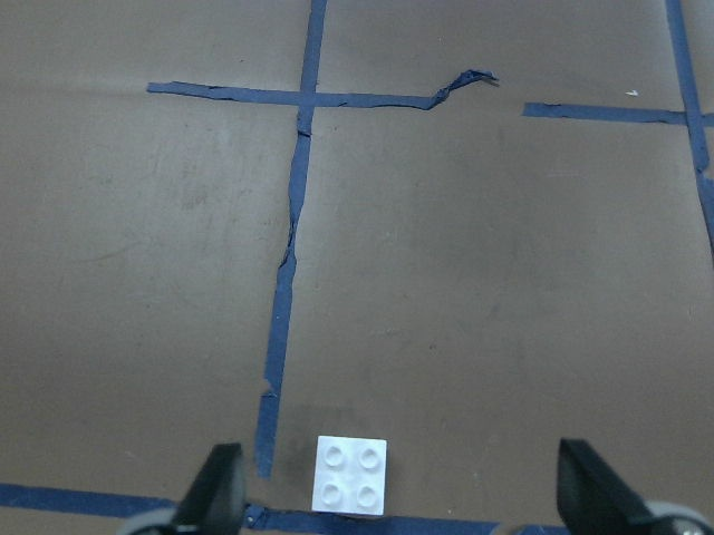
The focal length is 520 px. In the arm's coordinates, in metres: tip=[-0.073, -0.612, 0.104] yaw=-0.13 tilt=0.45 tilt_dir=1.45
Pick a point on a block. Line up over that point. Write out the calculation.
Block: pixel (350, 465)
Where the gripper would land: (388, 458)
Gap right in the image ≈ -0.018 m
Gap up in the image ≈ -0.002 m
Image right, in the arm's axes = (cos(yaw), sin(yaw)) = (cos(-0.13), sin(-0.13)) = (0.992, -0.130)
Image up, in the arm's axes = (-sin(yaw), cos(yaw)) = (0.130, 0.992)
Move = gap right × image right + gap up × image up = -0.018 × (0.992, -0.130) + (-0.002) × (0.130, 0.992) = (-0.018, 0.000) m
Goal = tip + move = (-0.073, -0.612) + (-0.018, 0.000) = (-0.091, -0.612) m
Distance to move = √((-0.018)² + 0.000²) = 0.018 m
Lined up before moving (within 0.02 m)? 0.018 < 0.02, so yes
